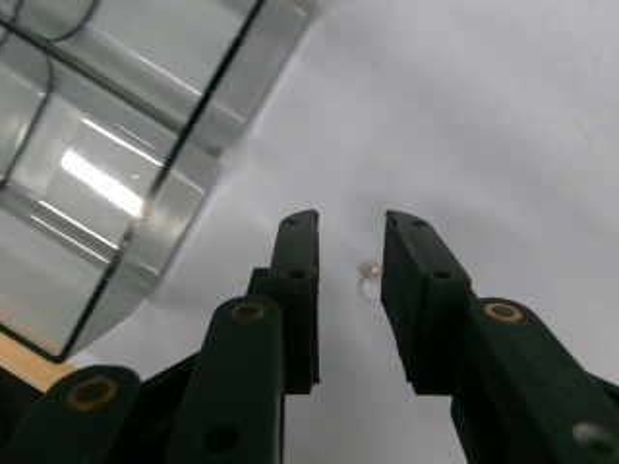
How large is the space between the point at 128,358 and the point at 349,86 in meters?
0.119

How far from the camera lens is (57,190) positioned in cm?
14.0

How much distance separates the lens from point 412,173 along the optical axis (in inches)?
5.28

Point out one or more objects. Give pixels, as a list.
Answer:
- small pearl earring (372,281)

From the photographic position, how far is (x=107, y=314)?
0.117 metres

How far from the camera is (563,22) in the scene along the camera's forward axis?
0.126 meters

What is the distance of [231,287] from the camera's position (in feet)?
0.466

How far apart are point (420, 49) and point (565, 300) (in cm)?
9.4

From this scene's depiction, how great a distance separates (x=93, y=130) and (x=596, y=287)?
0.172 meters

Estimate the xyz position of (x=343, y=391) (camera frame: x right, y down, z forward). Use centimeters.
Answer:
(1.2, 5.5, 14.5)

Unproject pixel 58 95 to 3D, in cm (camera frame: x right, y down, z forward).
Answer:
(-8.1, -4.4, 13.6)

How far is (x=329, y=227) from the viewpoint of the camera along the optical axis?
138 mm

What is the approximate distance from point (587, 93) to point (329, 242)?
9.3 cm

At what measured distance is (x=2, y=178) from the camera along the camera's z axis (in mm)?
141

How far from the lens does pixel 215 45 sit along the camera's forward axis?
132 mm
